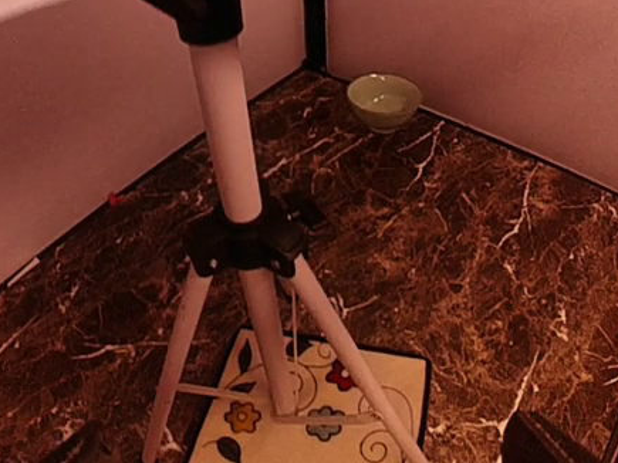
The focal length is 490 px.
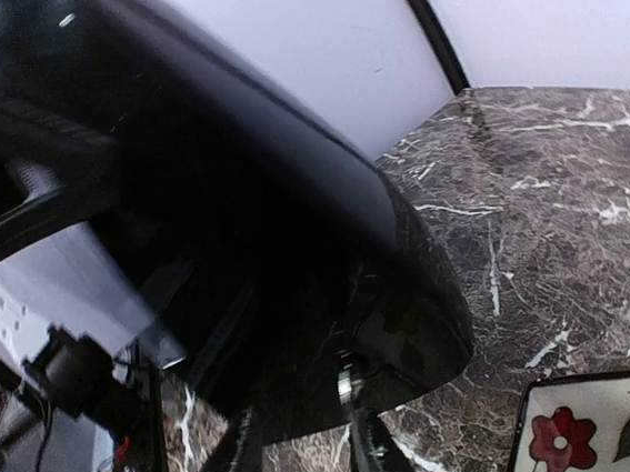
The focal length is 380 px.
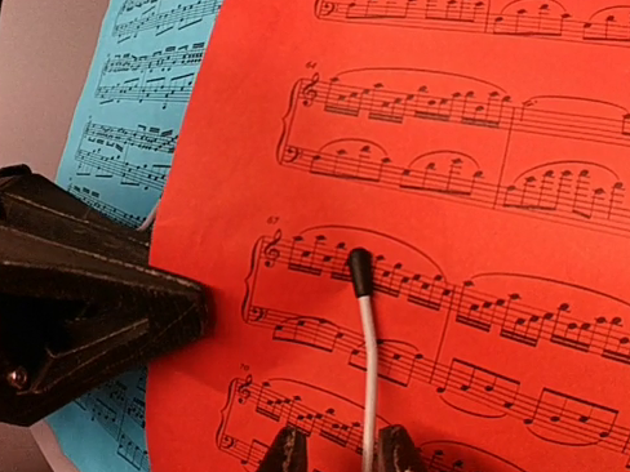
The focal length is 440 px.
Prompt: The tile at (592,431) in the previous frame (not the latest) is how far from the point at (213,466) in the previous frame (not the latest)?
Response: ~7.9 inches

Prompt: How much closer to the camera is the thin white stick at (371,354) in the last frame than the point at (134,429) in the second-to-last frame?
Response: 10.6 inches

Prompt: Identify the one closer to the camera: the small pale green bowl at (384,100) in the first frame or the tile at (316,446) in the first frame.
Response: the tile

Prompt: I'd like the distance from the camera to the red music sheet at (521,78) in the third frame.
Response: ~3.6 inches

